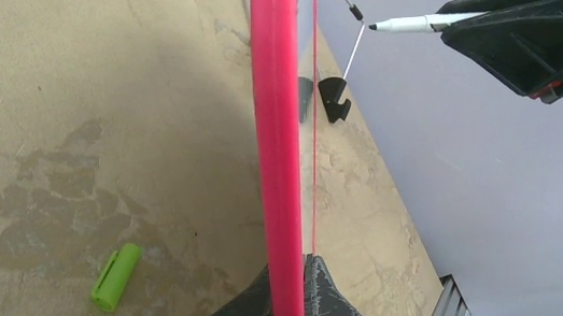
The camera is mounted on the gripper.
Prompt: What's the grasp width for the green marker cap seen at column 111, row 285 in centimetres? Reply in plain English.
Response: Looks like 1.4 centimeters.

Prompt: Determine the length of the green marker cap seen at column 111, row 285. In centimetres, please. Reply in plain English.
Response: It measures roughly 4.1 centimeters.

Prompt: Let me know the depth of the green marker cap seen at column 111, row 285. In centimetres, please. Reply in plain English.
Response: It's about 23.3 centimeters away.

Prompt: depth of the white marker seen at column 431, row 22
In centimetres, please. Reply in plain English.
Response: Looks like 23.7 centimeters.

